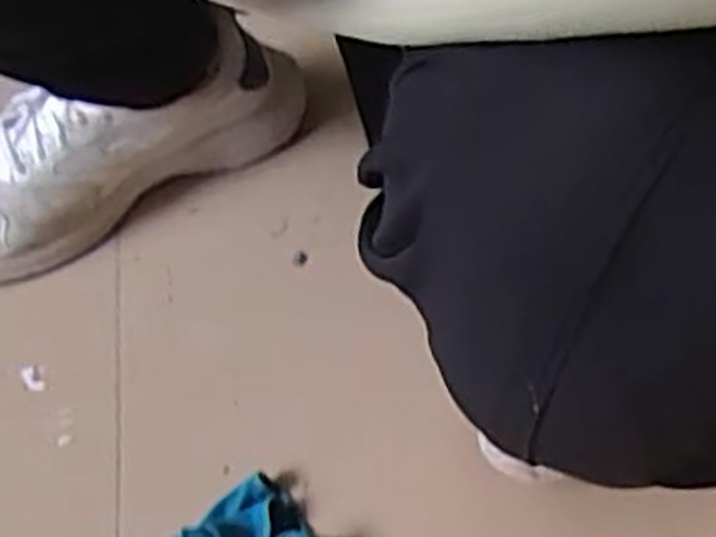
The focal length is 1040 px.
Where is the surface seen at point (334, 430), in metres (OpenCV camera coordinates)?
(-0.012, 0.102, 0.655)

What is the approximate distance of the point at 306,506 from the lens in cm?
62.6

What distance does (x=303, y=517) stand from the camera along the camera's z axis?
621 mm

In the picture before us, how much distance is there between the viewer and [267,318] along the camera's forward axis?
70.5cm

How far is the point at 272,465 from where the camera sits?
644mm

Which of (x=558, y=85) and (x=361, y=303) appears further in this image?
(x=361, y=303)

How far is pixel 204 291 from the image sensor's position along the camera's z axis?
28.44 inches

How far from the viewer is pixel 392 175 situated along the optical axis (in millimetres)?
306

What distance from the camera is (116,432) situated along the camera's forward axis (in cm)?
67.0

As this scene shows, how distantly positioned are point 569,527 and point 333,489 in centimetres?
14.4

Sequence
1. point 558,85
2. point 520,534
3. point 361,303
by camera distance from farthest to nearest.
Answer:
point 361,303 → point 520,534 → point 558,85

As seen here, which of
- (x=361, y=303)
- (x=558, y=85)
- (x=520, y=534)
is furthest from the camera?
(x=361, y=303)

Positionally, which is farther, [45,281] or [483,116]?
[45,281]

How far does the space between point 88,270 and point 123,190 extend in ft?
0.190

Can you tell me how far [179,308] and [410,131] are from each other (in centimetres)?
44.7

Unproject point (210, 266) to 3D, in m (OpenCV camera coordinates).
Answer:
(-0.095, 0.000, 0.730)

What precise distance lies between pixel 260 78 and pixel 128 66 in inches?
3.97

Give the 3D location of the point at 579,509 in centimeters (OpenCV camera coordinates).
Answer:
(13.0, 14.3, 59.2)

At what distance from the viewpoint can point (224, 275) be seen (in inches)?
28.56

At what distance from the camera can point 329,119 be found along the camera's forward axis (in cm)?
76.7

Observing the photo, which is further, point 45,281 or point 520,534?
point 45,281

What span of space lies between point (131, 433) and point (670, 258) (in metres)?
0.491

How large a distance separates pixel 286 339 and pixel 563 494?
211 mm
